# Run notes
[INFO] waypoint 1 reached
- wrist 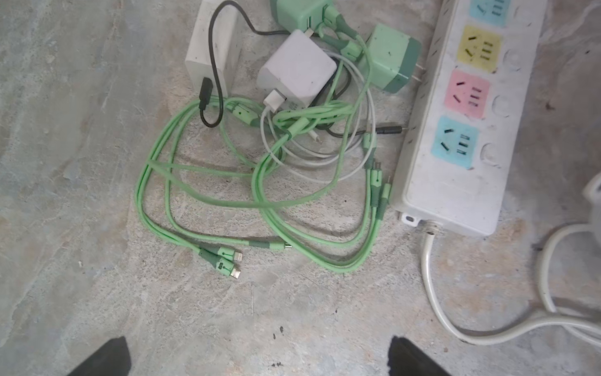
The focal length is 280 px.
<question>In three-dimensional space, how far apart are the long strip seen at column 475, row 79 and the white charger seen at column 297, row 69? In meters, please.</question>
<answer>I get 0.155 m.</answer>
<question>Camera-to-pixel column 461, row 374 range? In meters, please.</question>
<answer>The camera is 0.258 m from pixel column 461, row 374.</answer>
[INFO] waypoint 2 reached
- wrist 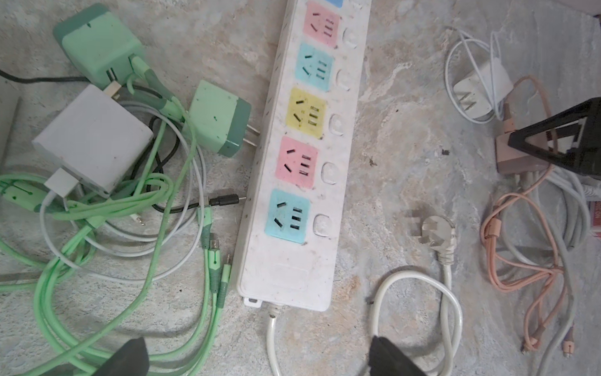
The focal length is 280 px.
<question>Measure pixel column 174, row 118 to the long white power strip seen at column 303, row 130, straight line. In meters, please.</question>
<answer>roughly 0.104 m</answer>
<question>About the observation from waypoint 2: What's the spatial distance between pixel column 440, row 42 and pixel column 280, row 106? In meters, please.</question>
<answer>That's roughly 0.266 m.</answer>
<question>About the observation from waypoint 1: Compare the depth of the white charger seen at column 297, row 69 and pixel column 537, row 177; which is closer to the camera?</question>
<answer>That's the white charger seen at column 297, row 69.</answer>
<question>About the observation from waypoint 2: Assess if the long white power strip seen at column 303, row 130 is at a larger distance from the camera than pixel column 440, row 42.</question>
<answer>No</answer>
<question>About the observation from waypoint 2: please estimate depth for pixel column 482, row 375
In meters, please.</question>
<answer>The depth is 0.328 m.</answer>
